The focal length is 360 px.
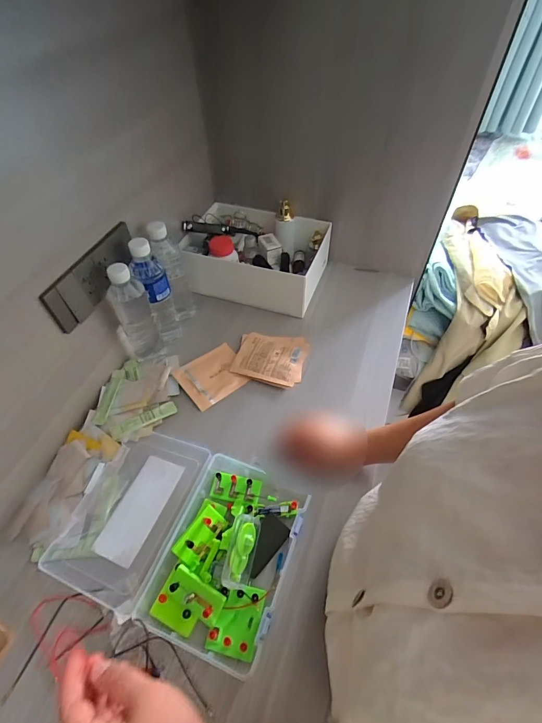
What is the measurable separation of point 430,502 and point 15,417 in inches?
20.40

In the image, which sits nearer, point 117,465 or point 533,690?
point 533,690

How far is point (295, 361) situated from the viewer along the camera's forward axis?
69.9 cm

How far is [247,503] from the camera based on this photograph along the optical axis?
53.5cm

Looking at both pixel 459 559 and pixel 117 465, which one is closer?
pixel 459 559

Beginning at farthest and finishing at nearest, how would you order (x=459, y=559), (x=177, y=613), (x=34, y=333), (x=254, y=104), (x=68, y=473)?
(x=254, y=104) → (x=68, y=473) → (x=34, y=333) → (x=177, y=613) → (x=459, y=559)

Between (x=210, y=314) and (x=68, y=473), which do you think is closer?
(x=68, y=473)

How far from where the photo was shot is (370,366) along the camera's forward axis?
0.708m

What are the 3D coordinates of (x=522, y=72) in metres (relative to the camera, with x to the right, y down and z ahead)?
(1.063, -1.221, 1.530)

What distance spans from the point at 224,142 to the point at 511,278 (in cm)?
78.0

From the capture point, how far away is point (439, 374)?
997 mm

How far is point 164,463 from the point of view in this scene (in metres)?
0.576

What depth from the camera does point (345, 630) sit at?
0.992ft

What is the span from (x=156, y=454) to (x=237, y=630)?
0.888 feet

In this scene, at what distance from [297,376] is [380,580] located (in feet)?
1.442

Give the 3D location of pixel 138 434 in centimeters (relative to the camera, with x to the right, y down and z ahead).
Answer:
(-22.6, 12.4, 61.9)

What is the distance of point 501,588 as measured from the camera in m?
0.190

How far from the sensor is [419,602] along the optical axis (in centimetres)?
22.1

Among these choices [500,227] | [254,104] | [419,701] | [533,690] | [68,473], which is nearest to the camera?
[533,690]

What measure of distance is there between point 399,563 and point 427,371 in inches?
33.21

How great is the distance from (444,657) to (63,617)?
487mm

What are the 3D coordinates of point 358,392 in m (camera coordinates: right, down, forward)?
(0.167, 0.058, 0.695)

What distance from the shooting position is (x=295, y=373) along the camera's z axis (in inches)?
26.90
